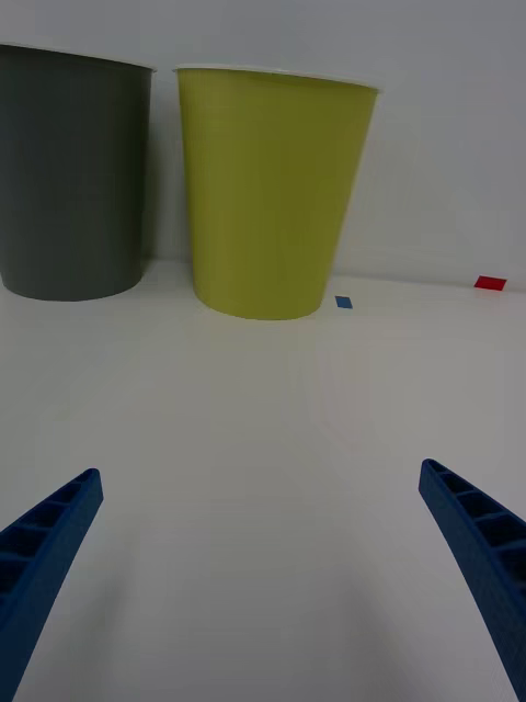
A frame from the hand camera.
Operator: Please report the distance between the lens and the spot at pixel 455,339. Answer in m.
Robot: About 0.474 metres from the camera.
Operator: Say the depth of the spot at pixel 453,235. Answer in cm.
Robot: Depth: 60.7 centimetres.
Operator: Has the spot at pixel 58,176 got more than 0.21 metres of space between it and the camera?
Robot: yes
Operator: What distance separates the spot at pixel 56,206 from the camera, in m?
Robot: Looks like 0.412 metres.
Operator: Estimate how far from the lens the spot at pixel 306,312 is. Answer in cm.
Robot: It's roughly 48.8 centimetres from the lens.
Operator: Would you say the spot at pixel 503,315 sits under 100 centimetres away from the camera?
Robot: yes
